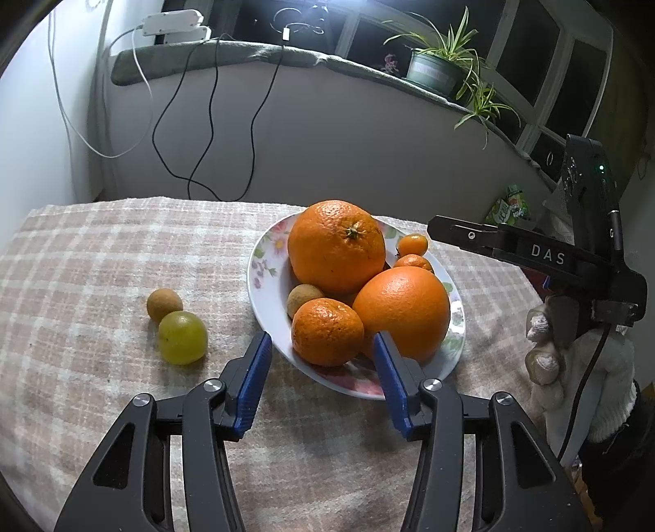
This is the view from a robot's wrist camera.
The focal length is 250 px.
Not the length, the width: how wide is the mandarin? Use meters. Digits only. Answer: 0.038
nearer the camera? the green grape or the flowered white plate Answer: green grape
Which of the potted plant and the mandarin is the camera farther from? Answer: potted plant
